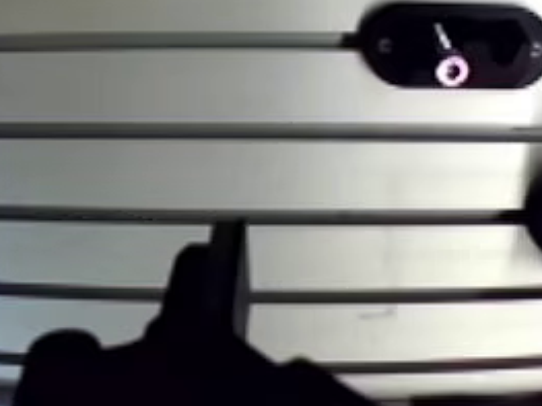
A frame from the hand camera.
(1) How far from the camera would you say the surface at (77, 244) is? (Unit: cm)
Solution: 45.6 cm
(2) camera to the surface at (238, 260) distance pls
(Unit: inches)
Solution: 5.9 in
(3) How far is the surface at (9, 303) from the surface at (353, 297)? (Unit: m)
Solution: 0.211 m
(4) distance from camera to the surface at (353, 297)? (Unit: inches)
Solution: 18.5 in
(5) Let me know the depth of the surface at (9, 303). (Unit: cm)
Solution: 47.1 cm
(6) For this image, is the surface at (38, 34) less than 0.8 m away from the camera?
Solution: yes
